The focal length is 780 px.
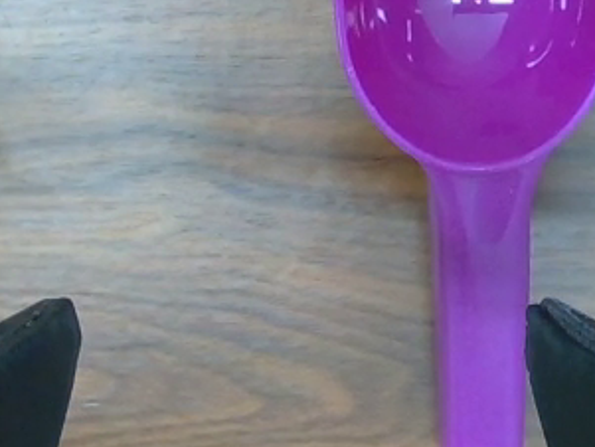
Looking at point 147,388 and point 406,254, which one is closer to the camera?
point 406,254

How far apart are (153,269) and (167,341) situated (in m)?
0.024

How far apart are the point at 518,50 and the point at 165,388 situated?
151 mm

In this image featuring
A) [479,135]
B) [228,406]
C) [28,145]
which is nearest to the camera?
[479,135]

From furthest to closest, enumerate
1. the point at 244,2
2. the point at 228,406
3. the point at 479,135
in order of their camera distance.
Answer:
the point at 228,406, the point at 244,2, the point at 479,135

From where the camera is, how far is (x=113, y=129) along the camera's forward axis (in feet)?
0.731

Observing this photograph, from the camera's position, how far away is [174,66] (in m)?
0.214

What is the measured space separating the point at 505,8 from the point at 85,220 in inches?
5.28

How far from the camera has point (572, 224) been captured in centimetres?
21.3

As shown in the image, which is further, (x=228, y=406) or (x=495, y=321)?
(x=228, y=406)

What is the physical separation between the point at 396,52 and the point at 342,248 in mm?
67

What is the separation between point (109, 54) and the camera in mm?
215

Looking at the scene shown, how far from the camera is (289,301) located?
9.20 inches

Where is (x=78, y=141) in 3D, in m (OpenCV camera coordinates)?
(-0.064, -0.024, 0.226)

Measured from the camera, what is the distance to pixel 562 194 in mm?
211

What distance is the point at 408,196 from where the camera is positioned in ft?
0.714

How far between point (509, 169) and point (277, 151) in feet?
0.240

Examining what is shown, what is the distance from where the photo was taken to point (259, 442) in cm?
25.3

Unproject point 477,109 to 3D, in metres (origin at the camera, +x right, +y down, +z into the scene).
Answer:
(0.040, -0.026, 0.175)

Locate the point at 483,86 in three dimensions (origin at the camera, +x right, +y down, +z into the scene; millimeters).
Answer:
(42, -31, 177)

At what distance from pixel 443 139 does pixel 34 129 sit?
0.122m

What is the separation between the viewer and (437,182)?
175mm

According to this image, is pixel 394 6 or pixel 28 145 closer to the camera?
pixel 394 6
